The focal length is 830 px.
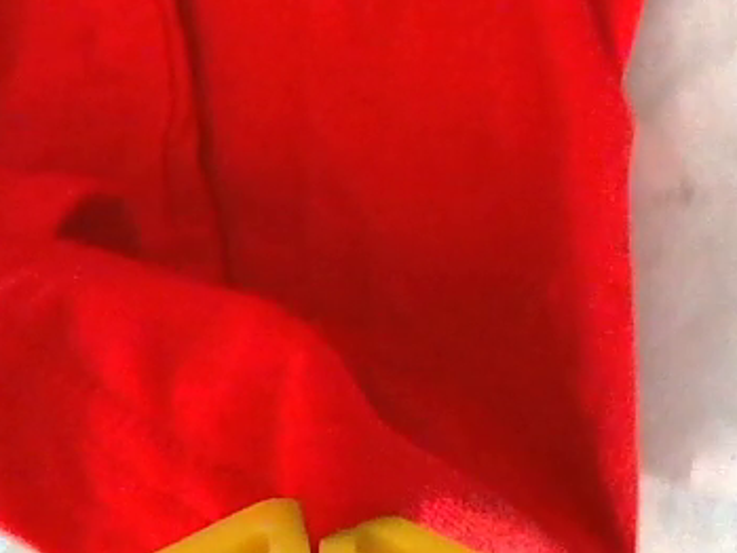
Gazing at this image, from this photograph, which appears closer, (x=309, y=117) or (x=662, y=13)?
(x=662, y=13)

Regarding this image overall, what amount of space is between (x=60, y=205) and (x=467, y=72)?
10.7 cm

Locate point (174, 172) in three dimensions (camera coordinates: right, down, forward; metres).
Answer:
(-0.050, -0.027, 0.210)

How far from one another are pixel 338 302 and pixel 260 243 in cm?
2.6

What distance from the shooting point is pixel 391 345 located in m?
0.191

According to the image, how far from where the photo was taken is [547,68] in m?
0.159

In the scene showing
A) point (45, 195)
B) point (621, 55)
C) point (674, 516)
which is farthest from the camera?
point (45, 195)

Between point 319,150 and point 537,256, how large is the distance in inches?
2.15

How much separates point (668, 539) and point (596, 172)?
0.082m

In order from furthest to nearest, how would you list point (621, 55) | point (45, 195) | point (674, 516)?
1. point (45, 195)
2. point (674, 516)
3. point (621, 55)

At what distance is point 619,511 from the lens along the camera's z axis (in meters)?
0.170

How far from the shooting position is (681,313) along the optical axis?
6.65 inches

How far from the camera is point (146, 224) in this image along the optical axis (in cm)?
21.5

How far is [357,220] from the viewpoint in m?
0.188

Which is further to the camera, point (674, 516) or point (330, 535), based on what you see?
point (674, 516)

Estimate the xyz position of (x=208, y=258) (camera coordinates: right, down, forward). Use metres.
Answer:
(-0.041, -0.005, 0.210)

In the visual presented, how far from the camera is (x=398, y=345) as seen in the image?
0.190 m

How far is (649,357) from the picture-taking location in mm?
175

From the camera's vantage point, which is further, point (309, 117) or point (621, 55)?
point (309, 117)

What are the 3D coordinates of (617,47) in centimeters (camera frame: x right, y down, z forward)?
(4.5, -4.2, 15.4)

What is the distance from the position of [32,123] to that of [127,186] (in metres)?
0.040

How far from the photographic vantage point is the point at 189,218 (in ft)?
0.690
